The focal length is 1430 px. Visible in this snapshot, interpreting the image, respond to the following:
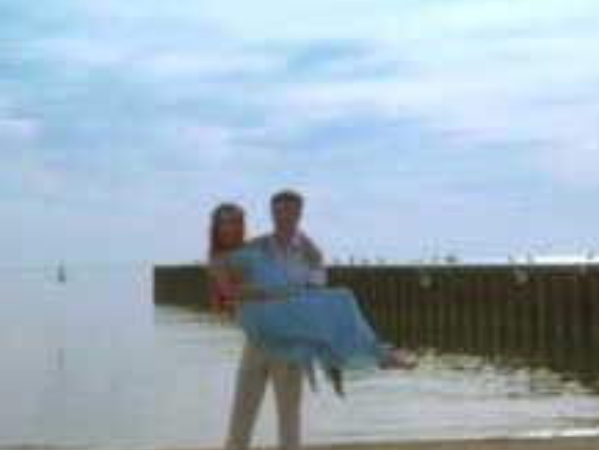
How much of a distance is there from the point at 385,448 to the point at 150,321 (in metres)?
46.9

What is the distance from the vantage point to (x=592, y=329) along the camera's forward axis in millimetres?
40098

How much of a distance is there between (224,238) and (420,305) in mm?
49187

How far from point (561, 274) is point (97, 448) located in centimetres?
2790

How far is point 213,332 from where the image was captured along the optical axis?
161 ft

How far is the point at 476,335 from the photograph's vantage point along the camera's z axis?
46.4m

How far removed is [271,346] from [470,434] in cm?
1022

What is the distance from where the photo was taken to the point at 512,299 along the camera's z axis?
156ft

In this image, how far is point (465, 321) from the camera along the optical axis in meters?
50.8

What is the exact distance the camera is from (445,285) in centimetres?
5475

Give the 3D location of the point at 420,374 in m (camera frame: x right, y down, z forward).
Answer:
(2.49, 3.05, 29.19)

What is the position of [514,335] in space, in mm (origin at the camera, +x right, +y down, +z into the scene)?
(6715, 3444, 44361)

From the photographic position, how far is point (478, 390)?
24.8m

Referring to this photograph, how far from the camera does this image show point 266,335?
25.9 feet

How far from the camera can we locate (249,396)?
26.7 feet

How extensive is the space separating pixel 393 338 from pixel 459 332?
7.40 ft

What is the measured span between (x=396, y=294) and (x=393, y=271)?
1174 millimetres

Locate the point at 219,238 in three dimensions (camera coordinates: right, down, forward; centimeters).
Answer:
(-45, 8, 810)
